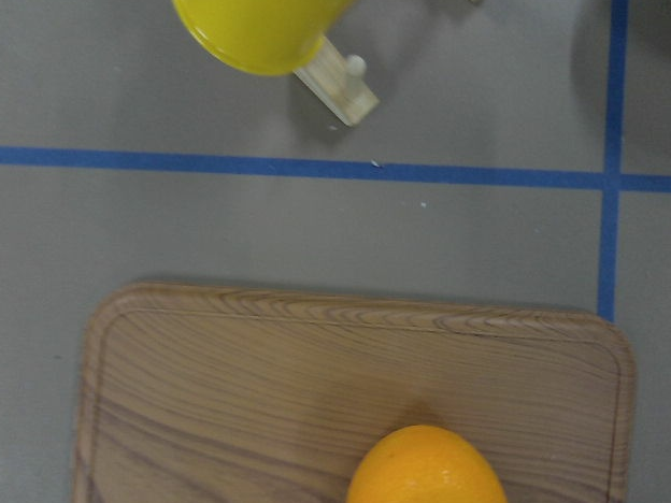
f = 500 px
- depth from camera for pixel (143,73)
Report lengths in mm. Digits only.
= 277
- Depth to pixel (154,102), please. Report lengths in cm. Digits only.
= 27.8
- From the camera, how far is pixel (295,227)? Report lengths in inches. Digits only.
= 11.1
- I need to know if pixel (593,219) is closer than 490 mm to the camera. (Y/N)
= Y
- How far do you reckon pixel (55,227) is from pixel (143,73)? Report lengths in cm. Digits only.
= 9.9
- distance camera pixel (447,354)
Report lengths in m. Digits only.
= 0.270
